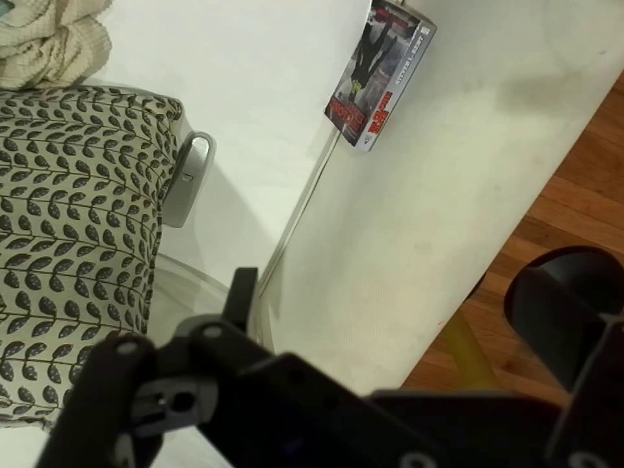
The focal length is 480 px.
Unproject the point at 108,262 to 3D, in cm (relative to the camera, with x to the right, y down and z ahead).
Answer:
(-22.2, 3.1, 51.2)

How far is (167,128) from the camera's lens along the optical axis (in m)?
0.667

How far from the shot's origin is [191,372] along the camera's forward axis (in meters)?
0.111

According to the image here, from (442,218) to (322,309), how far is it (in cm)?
22.7

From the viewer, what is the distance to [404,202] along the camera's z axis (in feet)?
2.018

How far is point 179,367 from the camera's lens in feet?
0.361

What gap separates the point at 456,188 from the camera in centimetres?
58.7

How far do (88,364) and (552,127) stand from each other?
57.5cm

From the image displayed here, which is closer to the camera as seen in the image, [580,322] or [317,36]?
[580,322]

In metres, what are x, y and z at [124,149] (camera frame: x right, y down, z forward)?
(-0.235, -0.105, 0.589)

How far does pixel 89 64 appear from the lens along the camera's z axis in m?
0.628

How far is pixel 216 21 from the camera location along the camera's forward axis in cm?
63.9

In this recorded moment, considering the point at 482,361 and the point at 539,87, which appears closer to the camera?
the point at 539,87

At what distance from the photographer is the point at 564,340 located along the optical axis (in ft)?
0.437

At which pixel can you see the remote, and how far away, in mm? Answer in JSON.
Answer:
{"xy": [190, 181], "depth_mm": 735}

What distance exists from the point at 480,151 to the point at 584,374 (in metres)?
0.509

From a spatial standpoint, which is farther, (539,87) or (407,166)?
(407,166)

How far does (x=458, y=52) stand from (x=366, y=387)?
47.5 centimetres
